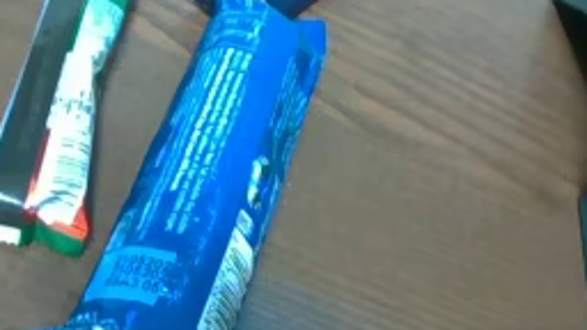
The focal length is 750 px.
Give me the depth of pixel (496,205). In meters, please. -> Pixel (496,205) sits about 0.32 m away.
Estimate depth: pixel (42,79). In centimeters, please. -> Maybe 25 cm.
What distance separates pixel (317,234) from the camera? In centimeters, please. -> Roughly 28 cm from the viewpoint.
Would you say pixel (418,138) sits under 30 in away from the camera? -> Yes
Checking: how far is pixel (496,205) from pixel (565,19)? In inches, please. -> Roughly 7 in in a straight line.
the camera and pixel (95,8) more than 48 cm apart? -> No
